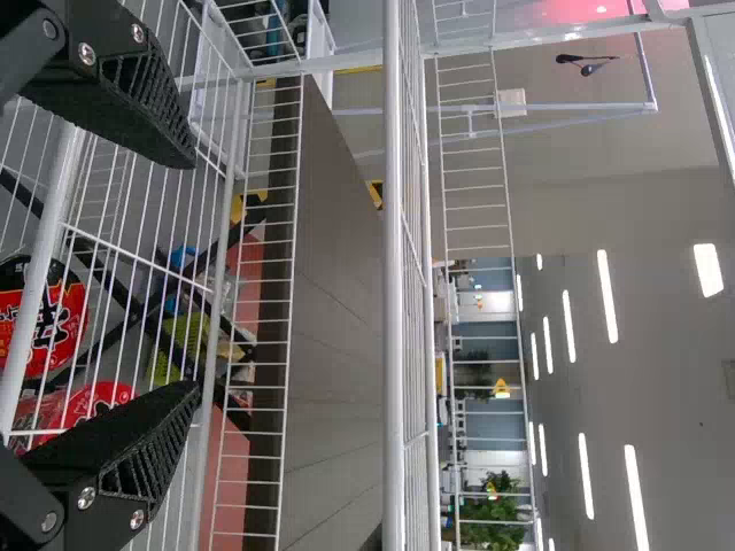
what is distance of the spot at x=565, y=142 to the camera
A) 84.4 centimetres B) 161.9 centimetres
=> B
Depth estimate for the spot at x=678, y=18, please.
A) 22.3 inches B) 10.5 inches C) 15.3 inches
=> A
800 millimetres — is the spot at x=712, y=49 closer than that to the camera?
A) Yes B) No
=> A
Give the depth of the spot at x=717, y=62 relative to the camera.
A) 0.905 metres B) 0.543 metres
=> B
